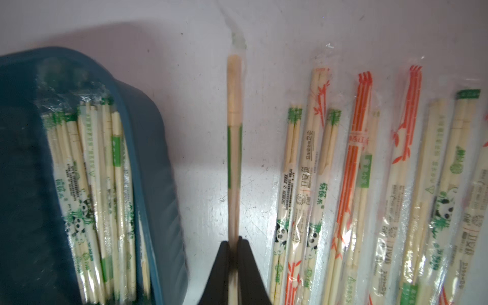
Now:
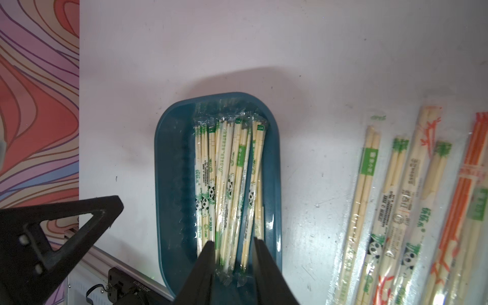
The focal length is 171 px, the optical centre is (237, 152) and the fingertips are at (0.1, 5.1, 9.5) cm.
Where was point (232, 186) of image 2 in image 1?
[110, 195]
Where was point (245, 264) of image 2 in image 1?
[148, 289]
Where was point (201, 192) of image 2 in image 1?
[71, 210]
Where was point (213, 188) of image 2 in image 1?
[86, 202]
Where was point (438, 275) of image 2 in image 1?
[337, 249]
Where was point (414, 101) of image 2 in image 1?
[306, 62]
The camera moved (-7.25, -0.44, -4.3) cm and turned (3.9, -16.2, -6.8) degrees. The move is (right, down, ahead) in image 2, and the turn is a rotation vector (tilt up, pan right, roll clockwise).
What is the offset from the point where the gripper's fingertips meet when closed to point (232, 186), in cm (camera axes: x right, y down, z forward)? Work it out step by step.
Same point in image 1: (110, 195)
Lens distortion: small
Corrected for the turn = (110, 195) rotated by (-3.9, 16.2, 6.8) degrees = (168, 189)
Disparity in x = 168 - 232 = -64 px
Pixels from centre = 168 - 237 = -69 px
Depth = (focal length * move right - pixels from centre * move ahead) / disparity = (171 * (-7.25) - (-69) * (-4.3)) / (-64) = (-1239.75 - 296.7) / (-64) = -1536.45 / (-64) = 24.0 cm
Right of the camera: about -0.7 cm
Down from the camera: about 4.5 cm
From the fingertips = (right, down, depth) - fingertips = (-0.7, 4.5, 24.0) - (0.1, 5.1, 9.5) = (-0.8, -0.6, 14.5) cm
Between the fingers? no
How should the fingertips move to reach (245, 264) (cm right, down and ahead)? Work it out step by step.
Same point in image 1: (148, 289)
Lens distortion: small
Corrected for the turn = (148, 289) rotated by (-3.9, 16.2, 6.8) degrees = (185, 284)
Disparity in x = 185 - 245 = -60 px
Pixels from centre = 185 - 237 = -52 px
Depth = (focal length * move right - pixels from centre * move ahead) / disparity = (171 * (-7.25) - (-52) * (-4.3)) / (-60) = (-1239.75 - 223.6) / (-60) = -1463.35 / (-60) = 24.4 cm
Right of the camera: about 1.2 cm
Down from the camera: about 14.9 cm
From the fingertips = (right, down, depth) - fingertips = (1.2, 14.9, 24.4) - (0.1, 5.1, 9.5) = (1.1, 9.8, 14.9) cm
Between the fingers? no
